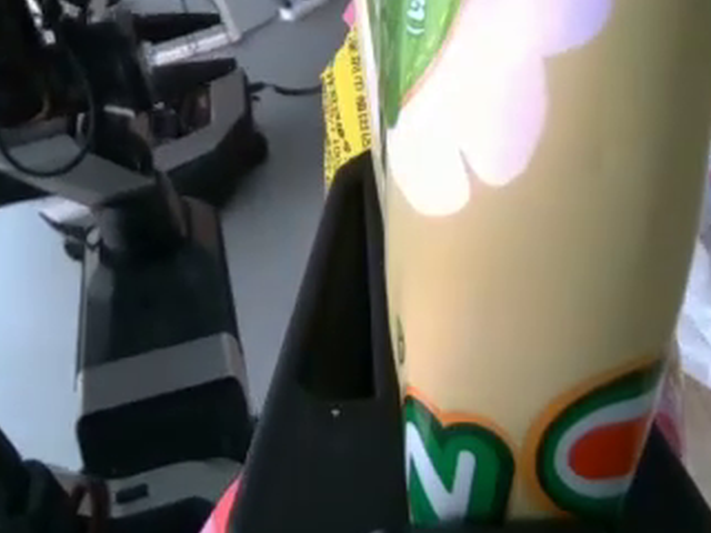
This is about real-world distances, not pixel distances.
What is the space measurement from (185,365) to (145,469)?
0.10m

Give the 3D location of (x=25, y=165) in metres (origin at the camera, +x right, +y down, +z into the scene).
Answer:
(-0.286, -0.088, 0.625)

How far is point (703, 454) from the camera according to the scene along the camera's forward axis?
55.4 centimetres

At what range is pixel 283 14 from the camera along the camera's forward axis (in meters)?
2.64

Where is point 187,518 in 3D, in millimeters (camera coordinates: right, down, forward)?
(-128, 193, 571)

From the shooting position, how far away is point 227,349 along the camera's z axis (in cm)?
65.5

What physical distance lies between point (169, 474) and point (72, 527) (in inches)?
5.09

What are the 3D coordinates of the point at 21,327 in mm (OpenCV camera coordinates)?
(-928, 169, 2030)

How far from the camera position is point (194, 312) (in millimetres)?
694

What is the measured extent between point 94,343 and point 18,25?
0.948 ft

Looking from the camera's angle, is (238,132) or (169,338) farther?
(238,132)

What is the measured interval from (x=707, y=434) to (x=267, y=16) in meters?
2.43

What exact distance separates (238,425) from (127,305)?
0.17 meters

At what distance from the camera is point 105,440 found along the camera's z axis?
63.8 cm

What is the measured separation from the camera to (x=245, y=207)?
1.99 meters

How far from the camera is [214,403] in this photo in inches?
25.14

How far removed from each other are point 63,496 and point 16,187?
29.9 centimetres

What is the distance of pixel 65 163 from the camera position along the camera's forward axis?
63.0 centimetres

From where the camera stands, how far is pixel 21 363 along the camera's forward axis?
193.5cm
